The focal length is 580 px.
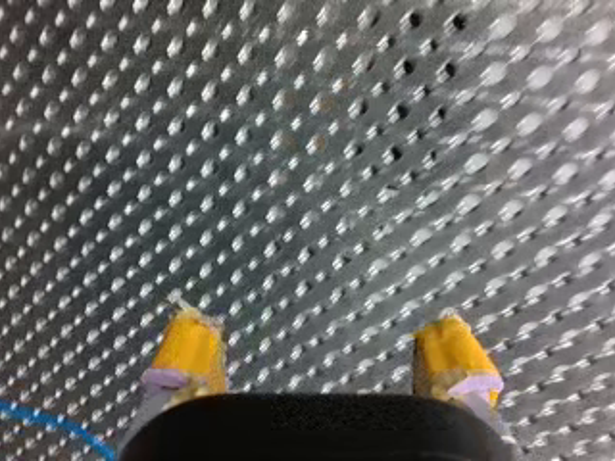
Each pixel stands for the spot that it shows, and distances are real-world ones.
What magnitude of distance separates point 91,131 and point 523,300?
254mm

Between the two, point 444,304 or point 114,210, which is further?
point 114,210

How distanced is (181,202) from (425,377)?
24.3 cm

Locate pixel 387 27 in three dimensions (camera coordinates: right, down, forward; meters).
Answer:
(0.037, -0.094, 0.273)

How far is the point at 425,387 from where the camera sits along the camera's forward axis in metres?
0.113

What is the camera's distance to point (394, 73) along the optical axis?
0.910ft

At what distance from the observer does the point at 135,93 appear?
0.321m

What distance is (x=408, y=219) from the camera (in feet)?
0.969

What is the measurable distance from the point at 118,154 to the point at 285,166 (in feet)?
0.332

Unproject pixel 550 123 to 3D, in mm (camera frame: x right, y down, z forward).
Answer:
(110, -48, 264)

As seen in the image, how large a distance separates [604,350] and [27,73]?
34.6cm

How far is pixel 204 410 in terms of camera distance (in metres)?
0.086

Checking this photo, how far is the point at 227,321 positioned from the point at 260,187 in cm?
8.7

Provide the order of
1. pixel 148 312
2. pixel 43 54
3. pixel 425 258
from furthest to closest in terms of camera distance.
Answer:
pixel 148 312 > pixel 43 54 > pixel 425 258

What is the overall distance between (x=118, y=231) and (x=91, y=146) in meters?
0.051

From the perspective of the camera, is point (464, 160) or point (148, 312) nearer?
point (464, 160)

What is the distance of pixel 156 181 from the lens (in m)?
0.332

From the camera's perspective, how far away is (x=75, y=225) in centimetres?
35.8

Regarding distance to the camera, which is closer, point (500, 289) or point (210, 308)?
point (500, 289)

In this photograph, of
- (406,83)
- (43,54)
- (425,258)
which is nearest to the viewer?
(406,83)

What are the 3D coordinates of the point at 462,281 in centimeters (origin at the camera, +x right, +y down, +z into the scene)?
(7.9, 2.6, 29.6)

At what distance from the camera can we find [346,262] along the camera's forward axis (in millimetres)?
314

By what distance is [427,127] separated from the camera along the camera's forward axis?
0.280 metres
